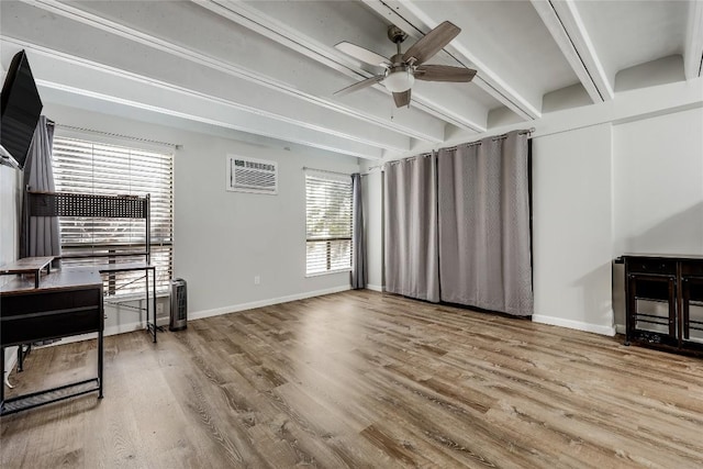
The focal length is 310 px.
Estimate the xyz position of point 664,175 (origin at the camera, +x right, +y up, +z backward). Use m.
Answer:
(3.25, 0.62, -3.19)

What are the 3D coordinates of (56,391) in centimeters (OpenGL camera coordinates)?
(-217, -115, -225)

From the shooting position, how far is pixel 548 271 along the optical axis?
3814 mm

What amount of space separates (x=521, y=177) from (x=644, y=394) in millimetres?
2530

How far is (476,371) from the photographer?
2.56 metres

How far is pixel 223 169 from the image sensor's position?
436 cm

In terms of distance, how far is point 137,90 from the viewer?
311 centimetres

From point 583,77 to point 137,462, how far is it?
4.34 meters

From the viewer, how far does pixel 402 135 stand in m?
5.18

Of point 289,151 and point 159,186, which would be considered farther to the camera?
point 289,151

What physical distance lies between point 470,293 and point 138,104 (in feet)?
15.2

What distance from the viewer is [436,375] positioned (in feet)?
8.21

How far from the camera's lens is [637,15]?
7.91ft

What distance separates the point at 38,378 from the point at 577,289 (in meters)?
5.31

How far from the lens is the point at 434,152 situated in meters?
4.84

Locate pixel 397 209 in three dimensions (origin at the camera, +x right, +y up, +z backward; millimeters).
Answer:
(814, 451, -5477)

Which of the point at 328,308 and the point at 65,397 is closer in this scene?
the point at 65,397

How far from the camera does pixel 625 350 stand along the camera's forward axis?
2.95 m

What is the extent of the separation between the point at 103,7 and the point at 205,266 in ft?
9.85

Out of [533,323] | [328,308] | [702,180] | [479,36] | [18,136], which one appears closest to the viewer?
[18,136]

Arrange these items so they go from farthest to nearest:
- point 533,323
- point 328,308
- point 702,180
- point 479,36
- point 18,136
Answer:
point 328,308, point 533,323, point 702,180, point 479,36, point 18,136

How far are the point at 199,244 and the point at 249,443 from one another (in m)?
3.04

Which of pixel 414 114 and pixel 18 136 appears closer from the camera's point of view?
pixel 18 136
